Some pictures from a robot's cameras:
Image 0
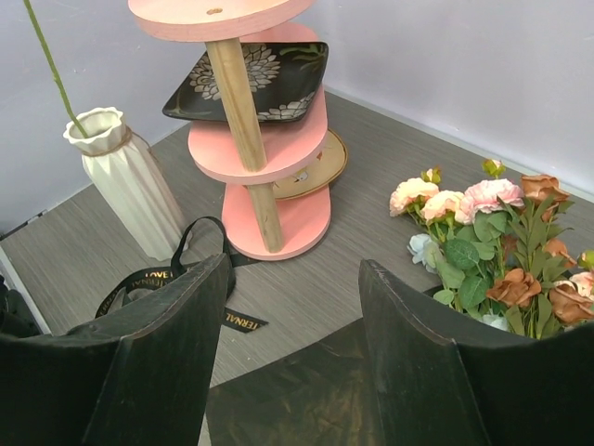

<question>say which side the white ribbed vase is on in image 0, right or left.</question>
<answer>Left.</answer>
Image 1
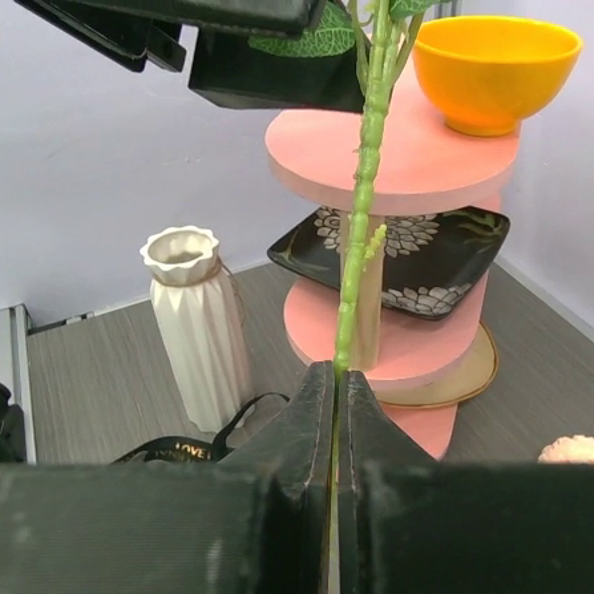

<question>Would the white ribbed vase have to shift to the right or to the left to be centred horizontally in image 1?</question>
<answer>Right.</answer>
